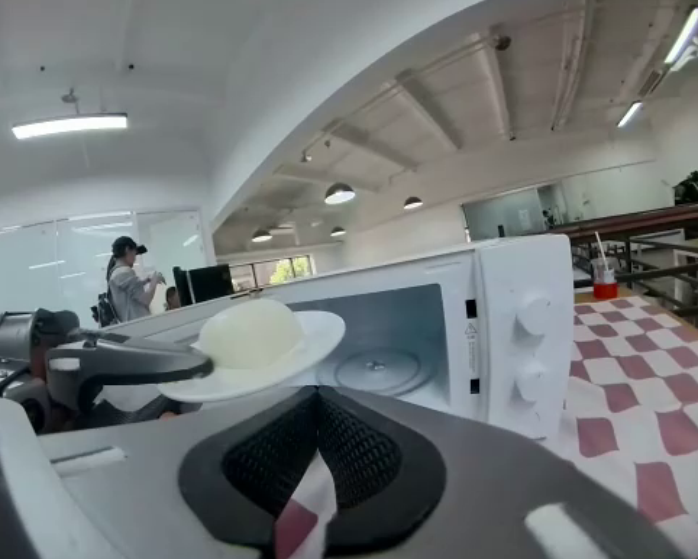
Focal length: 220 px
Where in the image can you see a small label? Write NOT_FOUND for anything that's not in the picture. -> x=469, y=329
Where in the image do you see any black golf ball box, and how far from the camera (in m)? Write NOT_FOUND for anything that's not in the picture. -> NOT_FOUND
